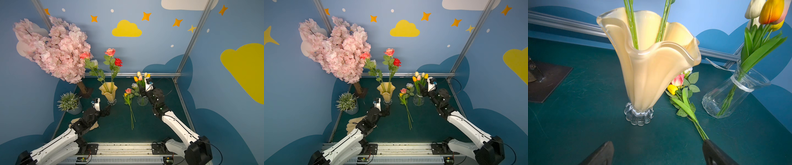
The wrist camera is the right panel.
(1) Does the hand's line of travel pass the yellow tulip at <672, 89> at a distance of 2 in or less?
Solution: no
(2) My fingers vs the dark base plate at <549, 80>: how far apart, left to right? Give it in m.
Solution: It's 0.311 m left.
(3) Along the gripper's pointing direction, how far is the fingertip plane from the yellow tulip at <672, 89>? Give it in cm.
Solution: The yellow tulip at <672, 89>: 24.2 cm.
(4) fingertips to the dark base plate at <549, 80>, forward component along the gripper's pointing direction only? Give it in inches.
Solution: About 7.2 in along the axis.
